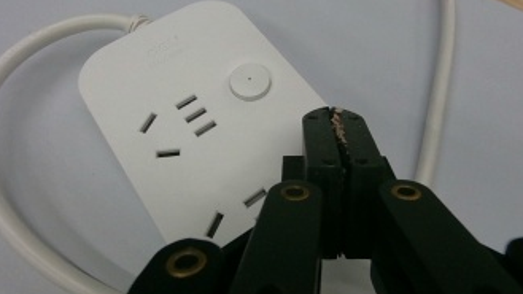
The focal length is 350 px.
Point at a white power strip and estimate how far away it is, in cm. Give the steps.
Pixel: (197, 97)
Edge pixels: (124, 169), (294, 70)
Span in pixels = √((294 − 124)² + (169 − 70)²) = 197 px
Physical span ≈ 6.5 cm
Distance = focal length × physical span ÷ span in pixels = 350 × 6.5 ÷ 197 = 11.5 cm
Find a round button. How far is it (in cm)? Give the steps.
Pixel: (248, 77)
Edge pixels: (229, 82), (271, 82)
Span in pixels = 271 − 229 = 42 px
Physical span ≈ 1.4 cm
Distance = focal length × physical span ÷ span in pixels = 350 × 1.4 ÷ 42 = 11.7 cm
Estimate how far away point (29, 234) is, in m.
0.119
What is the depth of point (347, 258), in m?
0.080
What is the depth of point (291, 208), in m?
0.067
